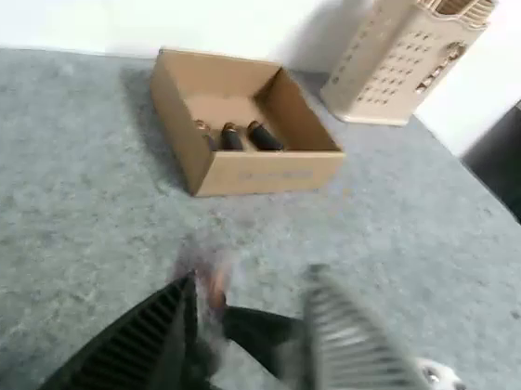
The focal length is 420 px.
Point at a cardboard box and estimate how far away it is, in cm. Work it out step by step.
Position in the image: (218, 90)
Endpoints: (163, 123), (316, 116)
Span in pixels = √((316 - 163)² + (123 - 116)²) = 153 px
Real span ≈ 16.3 cm
Depth = focal length × real span / span in pixels = 420 × 16.3 / 153 = 44.7 cm
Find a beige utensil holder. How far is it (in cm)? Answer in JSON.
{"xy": [412, 37], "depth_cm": 48.1}
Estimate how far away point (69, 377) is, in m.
0.09
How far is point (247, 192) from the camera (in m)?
0.39
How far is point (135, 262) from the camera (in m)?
0.30
